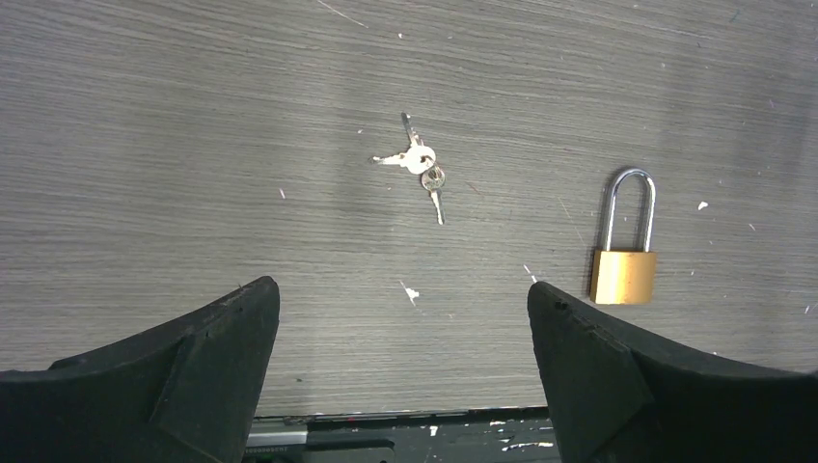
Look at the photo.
The distance from the camera to the small silver key at (433, 177) comes out to 31cm.
The silver shackle is located 29cm from the end effector's fingertips.
The TCP must translate sideways to align with the small silver key at (433, 177), by 2cm to the right.
To be level with the brass padlock, the gripper must still advance 12cm.
